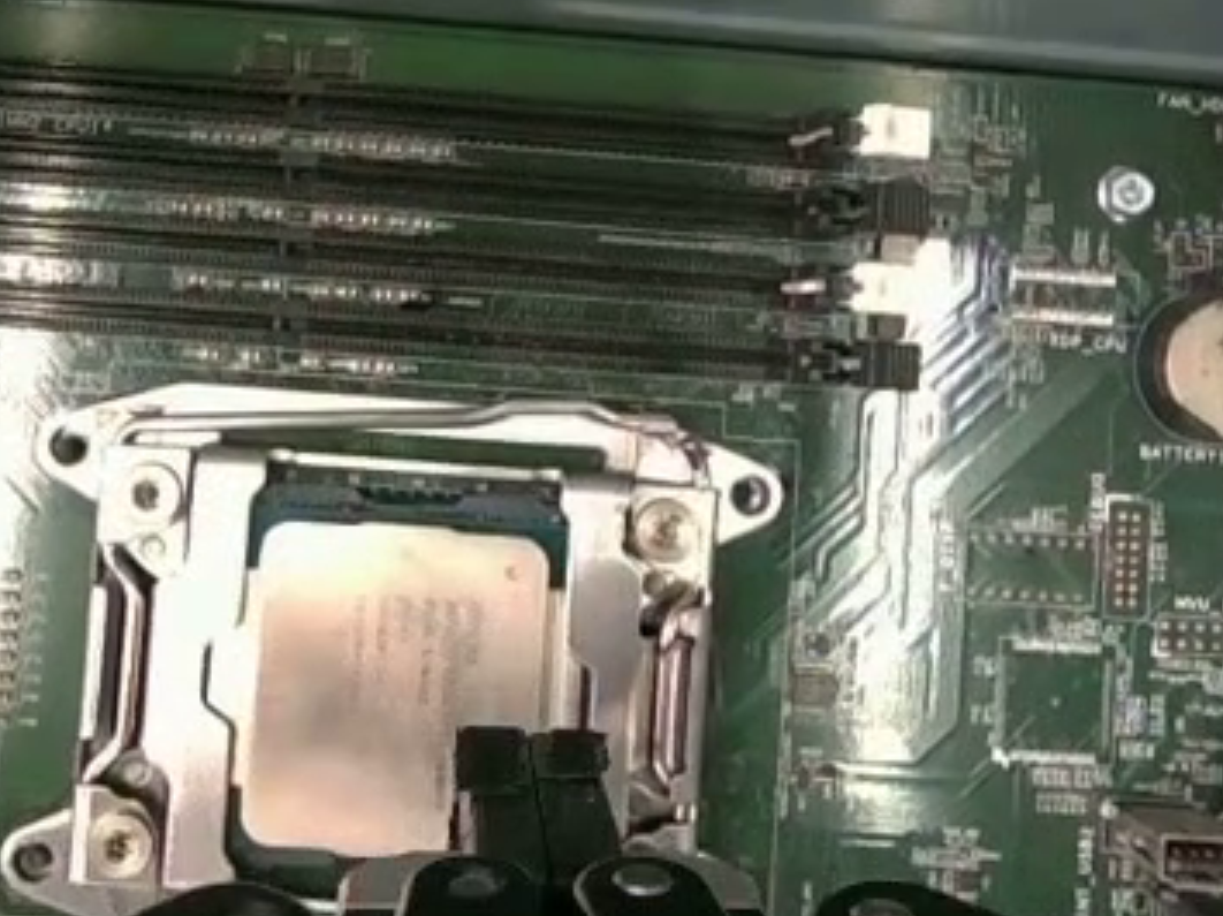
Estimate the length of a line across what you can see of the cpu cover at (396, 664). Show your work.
Physical span: about 8.4 cm
Edges: (85, 649), (710, 681)
Apparent span = sqrt((710 - 85)^2 + (681 - 649)^2) = 626 px
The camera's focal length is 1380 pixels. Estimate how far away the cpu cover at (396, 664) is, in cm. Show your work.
Depth = focal length * physical span / apparent span = 1380 * 8.4 / 626 = 18.5 cm
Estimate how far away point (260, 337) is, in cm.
18.7
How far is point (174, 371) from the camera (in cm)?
18.9
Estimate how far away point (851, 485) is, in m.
0.192
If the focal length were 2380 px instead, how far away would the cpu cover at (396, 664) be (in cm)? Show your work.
Depth = focal length * physical span / apparent span = 2380 * 8.4 / 626 = 31.9 cm
